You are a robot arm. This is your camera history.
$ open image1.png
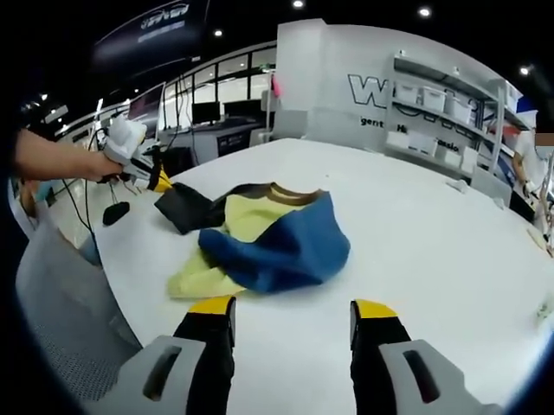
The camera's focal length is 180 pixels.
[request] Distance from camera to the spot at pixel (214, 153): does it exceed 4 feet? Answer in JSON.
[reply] {"value": true}
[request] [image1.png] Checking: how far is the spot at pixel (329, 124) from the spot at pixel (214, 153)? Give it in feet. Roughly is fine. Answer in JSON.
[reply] {"value_ft": 5}
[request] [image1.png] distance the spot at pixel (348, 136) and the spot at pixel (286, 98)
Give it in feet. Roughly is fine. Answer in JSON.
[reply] {"value_ft": 5}
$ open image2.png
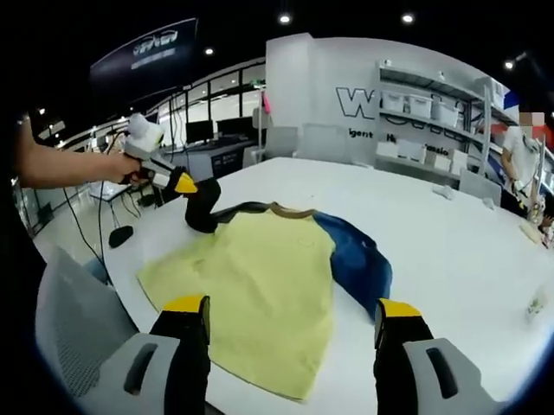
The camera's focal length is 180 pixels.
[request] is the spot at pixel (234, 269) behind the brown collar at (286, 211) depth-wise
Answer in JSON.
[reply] {"value": false}
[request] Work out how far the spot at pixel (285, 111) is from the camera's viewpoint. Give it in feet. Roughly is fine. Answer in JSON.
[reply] {"value_ft": 8}
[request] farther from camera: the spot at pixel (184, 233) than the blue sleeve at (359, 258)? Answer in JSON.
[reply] {"value": true}
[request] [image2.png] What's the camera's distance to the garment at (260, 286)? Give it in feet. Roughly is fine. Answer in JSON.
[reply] {"value_ft": 1}
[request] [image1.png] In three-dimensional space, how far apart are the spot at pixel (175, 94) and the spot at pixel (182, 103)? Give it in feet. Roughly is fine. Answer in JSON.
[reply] {"value_ft": 2}
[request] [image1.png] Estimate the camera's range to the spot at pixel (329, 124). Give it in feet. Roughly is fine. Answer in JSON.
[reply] {"value_ft": 5}
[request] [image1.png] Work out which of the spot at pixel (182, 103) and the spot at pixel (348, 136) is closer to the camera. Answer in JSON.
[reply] {"value": "spot at pixel (348, 136)"}
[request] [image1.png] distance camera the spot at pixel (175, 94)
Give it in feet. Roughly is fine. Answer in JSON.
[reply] {"value_ft": 13}
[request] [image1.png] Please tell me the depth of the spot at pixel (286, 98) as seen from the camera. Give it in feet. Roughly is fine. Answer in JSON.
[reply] {"value_ft": 8}
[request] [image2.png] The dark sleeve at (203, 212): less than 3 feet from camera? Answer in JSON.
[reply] {"value": true}
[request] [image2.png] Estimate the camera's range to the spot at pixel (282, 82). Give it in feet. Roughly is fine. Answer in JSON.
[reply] {"value_ft": 7}
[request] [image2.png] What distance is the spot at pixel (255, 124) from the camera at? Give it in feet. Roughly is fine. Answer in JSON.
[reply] {"value_ft": 8}
